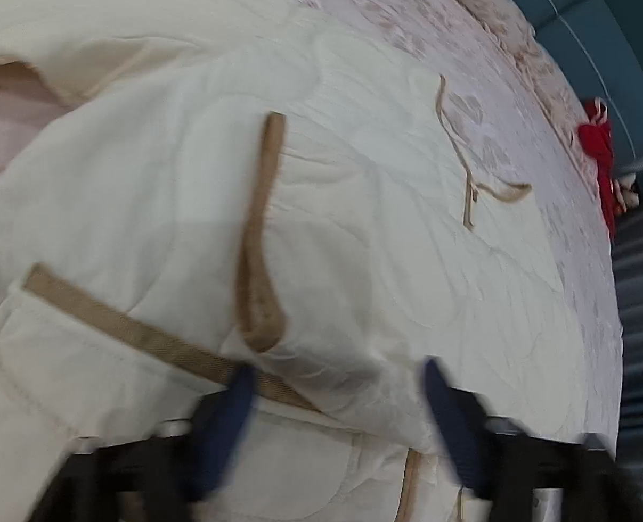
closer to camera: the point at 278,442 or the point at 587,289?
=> point at 278,442
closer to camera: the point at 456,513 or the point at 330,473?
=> point at 330,473
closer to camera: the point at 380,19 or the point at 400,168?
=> point at 400,168
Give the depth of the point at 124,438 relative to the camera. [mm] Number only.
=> 85
